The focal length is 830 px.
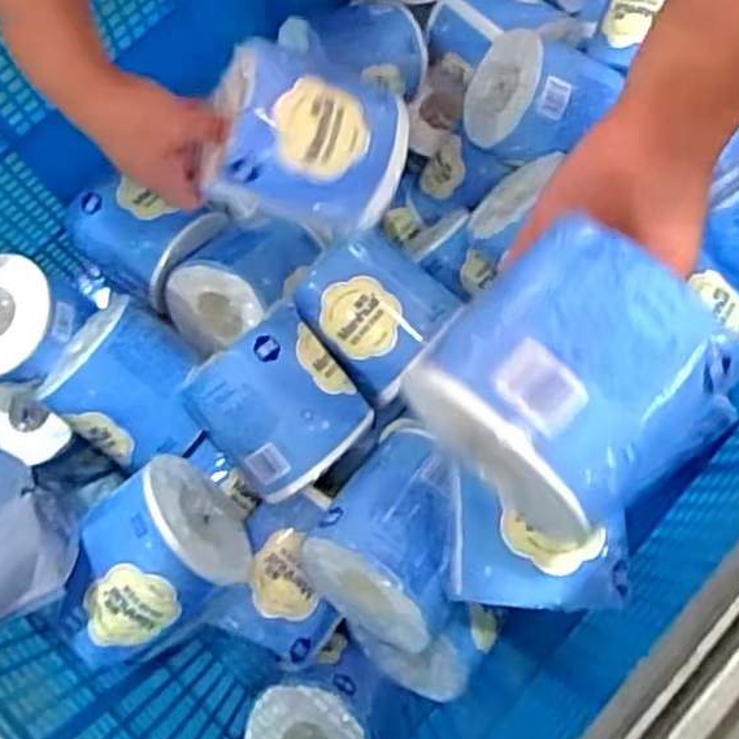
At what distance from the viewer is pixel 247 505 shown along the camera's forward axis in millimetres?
673

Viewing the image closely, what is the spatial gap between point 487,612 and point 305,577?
0.15 metres

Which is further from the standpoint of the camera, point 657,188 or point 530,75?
point 530,75

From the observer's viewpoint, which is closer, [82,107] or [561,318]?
[561,318]

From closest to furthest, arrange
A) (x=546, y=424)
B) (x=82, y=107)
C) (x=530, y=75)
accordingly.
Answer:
1. (x=546, y=424)
2. (x=82, y=107)
3. (x=530, y=75)

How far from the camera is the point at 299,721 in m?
0.65

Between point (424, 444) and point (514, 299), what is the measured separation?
8.95 inches

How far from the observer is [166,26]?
633 mm

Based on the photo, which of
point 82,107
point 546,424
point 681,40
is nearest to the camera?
point 546,424

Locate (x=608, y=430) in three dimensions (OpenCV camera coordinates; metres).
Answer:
(0.093, 0.022, 0.332)

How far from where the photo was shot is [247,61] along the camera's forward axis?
48.6 cm

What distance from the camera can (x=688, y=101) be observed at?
0.37 metres

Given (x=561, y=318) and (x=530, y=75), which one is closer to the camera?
(x=561, y=318)

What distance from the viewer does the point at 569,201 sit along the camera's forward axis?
0.41m

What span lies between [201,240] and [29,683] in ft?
1.17

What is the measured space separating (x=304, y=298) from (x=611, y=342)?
0.33 m

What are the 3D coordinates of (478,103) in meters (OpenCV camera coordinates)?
(0.096, -0.236, 0.712)

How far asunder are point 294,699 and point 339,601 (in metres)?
0.10

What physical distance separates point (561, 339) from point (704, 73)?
141mm

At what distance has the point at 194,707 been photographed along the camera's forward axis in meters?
0.69

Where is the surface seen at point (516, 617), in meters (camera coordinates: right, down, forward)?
(0.113, 0.189, 0.673)

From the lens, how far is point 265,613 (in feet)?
2.00

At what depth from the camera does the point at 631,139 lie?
38.6 cm
